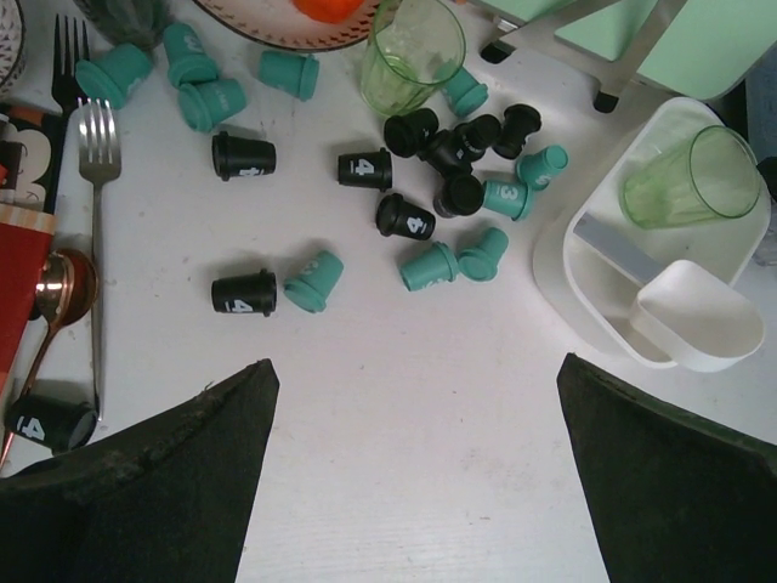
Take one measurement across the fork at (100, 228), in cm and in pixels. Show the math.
True span ≈ 22.6 cm
Endpoints: (100, 102), (100, 418)
Span in pixels = 418 - 102 = 316 px
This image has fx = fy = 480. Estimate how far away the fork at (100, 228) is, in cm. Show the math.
Distance from the camera = focal length × true span / span in pixels = 480 × 22.6 / 316 = 34.3 cm
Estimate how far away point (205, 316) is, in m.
0.36
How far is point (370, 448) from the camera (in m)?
0.39
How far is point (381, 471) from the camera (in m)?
0.39
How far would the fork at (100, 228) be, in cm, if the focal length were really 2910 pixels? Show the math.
Distance from the camera = focal length × true span / span in pixels = 2910 × 22.6 / 316 = 208.1 cm
